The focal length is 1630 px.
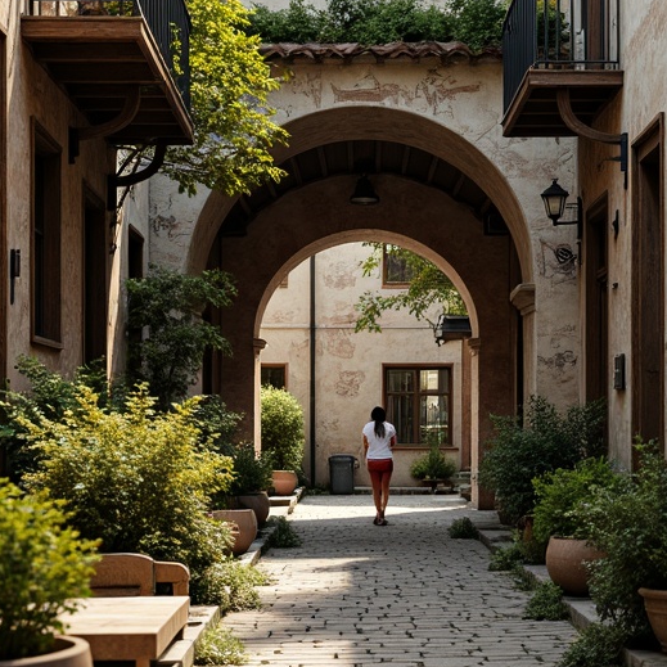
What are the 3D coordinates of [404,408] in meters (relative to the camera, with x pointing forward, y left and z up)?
(34.53, -1.49, -1.56)

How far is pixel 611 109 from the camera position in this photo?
13240mm

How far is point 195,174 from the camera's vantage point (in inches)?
560

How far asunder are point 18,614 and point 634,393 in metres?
7.78

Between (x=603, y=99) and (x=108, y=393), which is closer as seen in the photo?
(x=108, y=393)

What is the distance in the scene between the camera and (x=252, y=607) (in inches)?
413

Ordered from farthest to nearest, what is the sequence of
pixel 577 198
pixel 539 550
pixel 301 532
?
pixel 301 532
pixel 577 198
pixel 539 550

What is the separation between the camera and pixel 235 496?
52.8 feet

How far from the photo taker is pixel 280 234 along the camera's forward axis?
2257cm

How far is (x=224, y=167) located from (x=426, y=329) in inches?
813

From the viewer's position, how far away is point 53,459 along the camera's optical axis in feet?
28.5

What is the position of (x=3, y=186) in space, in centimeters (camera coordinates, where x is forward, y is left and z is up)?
(904, 183, 81)

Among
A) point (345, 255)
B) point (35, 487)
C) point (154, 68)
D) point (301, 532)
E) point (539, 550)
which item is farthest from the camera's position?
point (345, 255)

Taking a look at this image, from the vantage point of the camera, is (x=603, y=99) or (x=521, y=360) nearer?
(x=603, y=99)

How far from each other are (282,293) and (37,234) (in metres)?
23.7

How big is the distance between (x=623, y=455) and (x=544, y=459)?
982mm

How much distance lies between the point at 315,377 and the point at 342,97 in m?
18.1

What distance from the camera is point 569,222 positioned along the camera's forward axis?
15.4 m

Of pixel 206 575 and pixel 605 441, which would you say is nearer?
pixel 206 575

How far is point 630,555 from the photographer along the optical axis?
744 cm

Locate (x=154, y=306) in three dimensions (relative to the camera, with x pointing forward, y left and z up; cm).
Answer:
(1458, 159, 24)

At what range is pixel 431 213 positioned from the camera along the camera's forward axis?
2259 cm

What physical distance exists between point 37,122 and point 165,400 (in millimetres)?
4531
